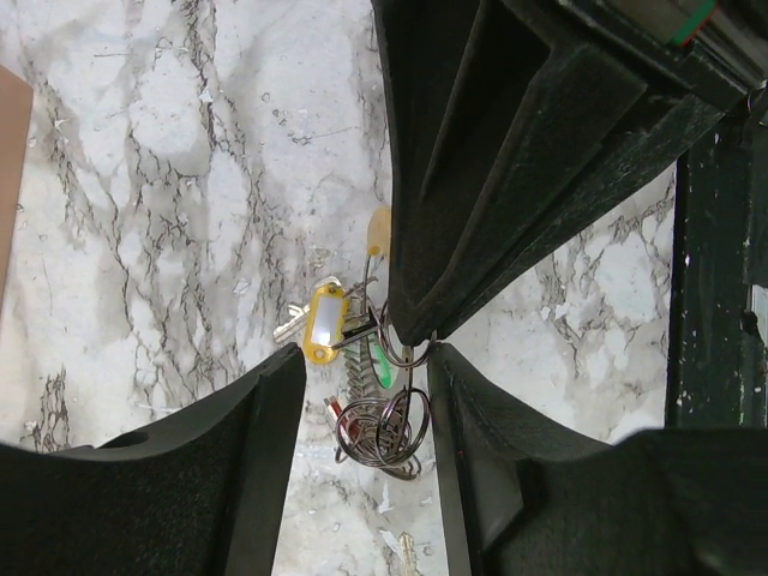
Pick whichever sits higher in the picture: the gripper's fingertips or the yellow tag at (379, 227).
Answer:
the yellow tag at (379, 227)
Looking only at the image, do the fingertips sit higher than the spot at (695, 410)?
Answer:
yes
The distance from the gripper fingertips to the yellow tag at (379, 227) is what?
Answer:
153 millimeters
